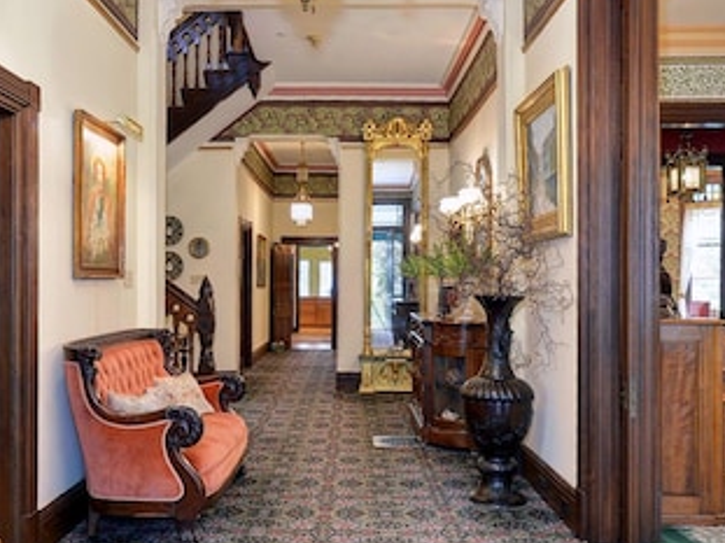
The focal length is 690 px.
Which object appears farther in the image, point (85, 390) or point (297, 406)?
point (297, 406)

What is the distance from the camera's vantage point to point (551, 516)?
3976mm

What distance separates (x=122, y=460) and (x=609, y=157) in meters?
2.92

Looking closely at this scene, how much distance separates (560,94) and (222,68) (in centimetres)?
387

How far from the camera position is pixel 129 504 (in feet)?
11.3

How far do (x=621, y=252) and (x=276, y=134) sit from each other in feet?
19.7

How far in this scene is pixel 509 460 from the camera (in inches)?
166

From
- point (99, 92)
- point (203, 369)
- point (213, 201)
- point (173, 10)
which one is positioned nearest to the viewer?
point (99, 92)

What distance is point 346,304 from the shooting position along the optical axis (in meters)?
8.70

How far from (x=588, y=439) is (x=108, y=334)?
2.81m

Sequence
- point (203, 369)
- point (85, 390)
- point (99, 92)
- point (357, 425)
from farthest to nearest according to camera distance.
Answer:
point (203, 369) → point (357, 425) → point (99, 92) → point (85, 390)

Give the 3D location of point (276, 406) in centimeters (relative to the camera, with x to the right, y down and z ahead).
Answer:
(-94, 147, 746)

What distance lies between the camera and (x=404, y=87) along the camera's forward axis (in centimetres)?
863

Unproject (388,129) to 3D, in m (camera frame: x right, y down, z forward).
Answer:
(0.30, -1.75, 8.65)

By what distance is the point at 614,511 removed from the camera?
355 centimetres

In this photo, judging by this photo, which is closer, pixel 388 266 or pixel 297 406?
pixel 297 406

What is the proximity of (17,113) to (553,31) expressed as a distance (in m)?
3.01

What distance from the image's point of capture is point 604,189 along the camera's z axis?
11.9ft

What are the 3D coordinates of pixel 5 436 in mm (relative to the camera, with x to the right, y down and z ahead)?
(-1659, 770, 3129)

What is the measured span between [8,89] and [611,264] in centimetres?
299

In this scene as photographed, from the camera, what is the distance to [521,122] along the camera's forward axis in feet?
15.6

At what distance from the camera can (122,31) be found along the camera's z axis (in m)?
4.49

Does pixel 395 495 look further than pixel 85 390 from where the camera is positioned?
Yes
